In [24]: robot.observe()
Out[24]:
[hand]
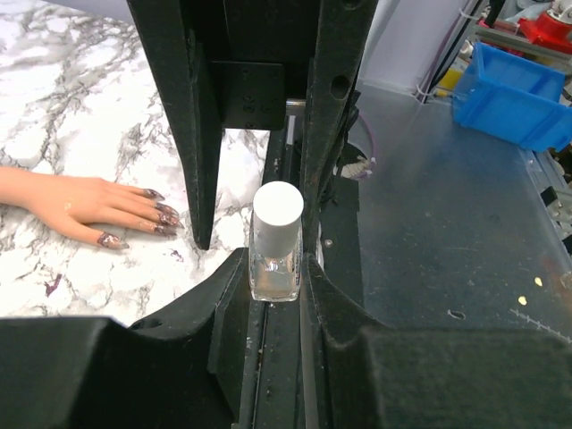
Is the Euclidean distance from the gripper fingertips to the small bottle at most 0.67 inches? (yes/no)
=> no
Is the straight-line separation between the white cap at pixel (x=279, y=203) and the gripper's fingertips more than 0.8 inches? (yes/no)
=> yes
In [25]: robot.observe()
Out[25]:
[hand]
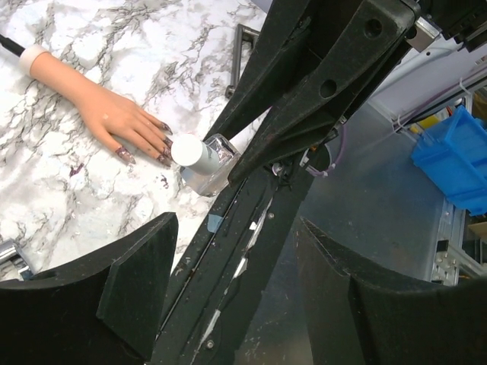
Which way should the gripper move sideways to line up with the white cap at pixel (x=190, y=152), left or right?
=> left
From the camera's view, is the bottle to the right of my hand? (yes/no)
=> no
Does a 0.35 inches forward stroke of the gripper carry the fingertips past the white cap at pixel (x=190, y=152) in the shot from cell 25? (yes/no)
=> no
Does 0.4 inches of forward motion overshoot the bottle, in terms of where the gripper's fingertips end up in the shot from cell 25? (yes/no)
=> no
